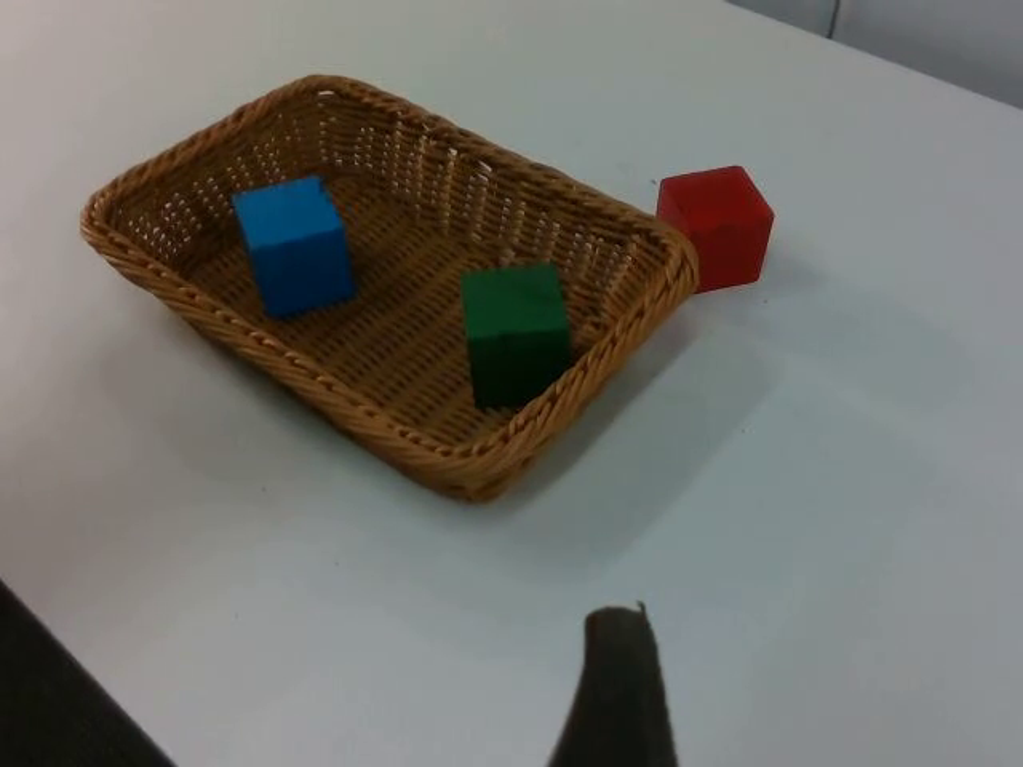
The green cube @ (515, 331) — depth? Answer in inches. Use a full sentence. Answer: The camera is separated from the green cube @ (515, 331) by 17.9 inches.
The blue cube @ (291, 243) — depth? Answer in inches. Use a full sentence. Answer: The camera is separated from the blue cube @ (291, 243) by 20.0 inches.
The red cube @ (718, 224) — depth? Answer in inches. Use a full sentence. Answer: The camera is separated from the red cube @ (718, 224) by 20.7 inches.
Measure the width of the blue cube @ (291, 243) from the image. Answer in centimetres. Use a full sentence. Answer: In reality, the blue cube @ (291, 243) is 5.0 centimetres wide.
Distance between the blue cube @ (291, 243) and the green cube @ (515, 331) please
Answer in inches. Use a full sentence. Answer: As the crow flies, the blue cube @ (291, 243) to the green cube @ (515, 331) is 5.4 inches.
